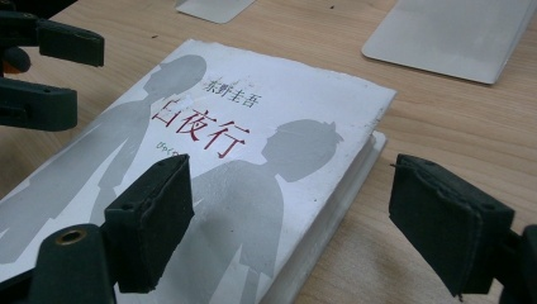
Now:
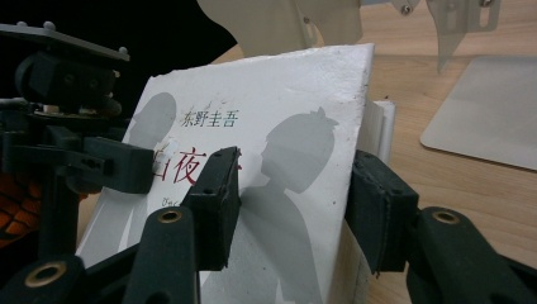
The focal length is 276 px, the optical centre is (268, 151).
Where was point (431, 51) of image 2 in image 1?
out of view
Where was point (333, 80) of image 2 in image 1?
moved
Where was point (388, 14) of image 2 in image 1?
out of view
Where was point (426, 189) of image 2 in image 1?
hidden
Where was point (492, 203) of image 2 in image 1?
[421, 110]
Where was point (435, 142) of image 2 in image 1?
[375, 53]
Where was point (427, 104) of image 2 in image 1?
[372, 15]
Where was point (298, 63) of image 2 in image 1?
moved
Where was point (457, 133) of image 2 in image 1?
[398, 44]
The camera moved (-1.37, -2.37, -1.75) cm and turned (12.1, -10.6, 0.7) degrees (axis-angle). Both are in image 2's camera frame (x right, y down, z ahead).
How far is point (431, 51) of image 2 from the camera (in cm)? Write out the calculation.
Match in image 1: out of view, so can't triangulate
Estimated depth ≈ 29.8 cm
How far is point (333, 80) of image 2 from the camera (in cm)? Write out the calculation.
Match in image 1: it moved, so can't triangulate
Estimated depth ≈ 9.4 cm
